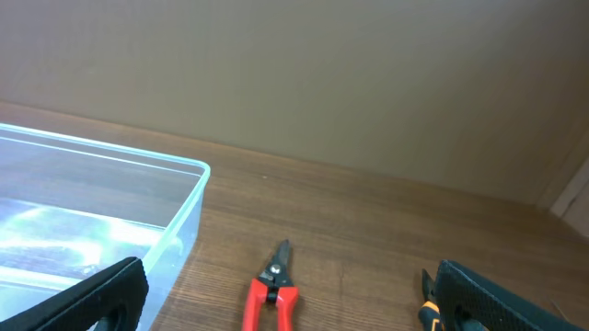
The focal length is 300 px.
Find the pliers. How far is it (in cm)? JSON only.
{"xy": [272, 289], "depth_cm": 30.7}
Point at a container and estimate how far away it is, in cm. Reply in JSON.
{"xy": [101, 199], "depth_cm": 36.0}
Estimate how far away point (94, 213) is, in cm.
36.9
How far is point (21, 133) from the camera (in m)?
0.34
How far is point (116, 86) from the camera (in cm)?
60.4
